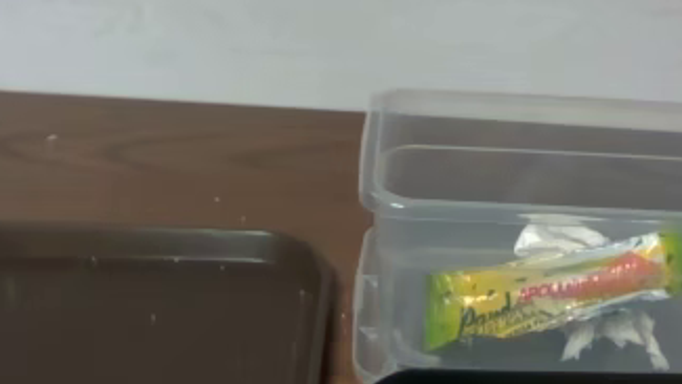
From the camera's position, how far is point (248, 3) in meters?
0.590

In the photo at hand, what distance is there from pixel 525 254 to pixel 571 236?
23 millimetres

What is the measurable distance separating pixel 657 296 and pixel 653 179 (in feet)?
0.366

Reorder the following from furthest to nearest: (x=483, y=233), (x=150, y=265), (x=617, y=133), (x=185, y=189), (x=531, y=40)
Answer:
(x=531, y=40) > (x=185, y=189) > (x=150, y=265) > (x=617, y=133) > (x=483, y=233)

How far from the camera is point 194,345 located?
1.157ft

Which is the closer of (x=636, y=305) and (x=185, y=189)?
(x=636, y=305)

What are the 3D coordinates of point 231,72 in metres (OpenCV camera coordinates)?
(-0.093, -0.105, 0.622)

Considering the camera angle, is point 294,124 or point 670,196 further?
point 294,124

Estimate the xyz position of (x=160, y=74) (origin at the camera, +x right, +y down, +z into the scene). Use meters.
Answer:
(-0.157, -0.104, 0.632)

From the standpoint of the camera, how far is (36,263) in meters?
0.418

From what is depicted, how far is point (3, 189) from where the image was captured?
49.8 centimetres

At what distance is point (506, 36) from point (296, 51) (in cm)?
18.2

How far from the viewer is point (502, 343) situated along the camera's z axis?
12.75 inches

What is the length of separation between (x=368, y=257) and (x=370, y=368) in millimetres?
92

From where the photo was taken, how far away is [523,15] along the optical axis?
0.565 meters

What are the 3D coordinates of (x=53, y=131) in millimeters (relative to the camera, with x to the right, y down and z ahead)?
(-228, -49, 580)

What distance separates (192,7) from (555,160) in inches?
13.86

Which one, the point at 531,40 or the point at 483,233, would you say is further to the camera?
the point at 531,40

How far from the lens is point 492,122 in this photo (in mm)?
383

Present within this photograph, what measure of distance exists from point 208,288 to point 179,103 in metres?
0.281

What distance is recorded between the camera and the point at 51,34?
2.053 ft

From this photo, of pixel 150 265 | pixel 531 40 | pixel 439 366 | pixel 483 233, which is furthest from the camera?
pixel 531 40

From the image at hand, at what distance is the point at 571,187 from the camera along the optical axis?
1.305ft
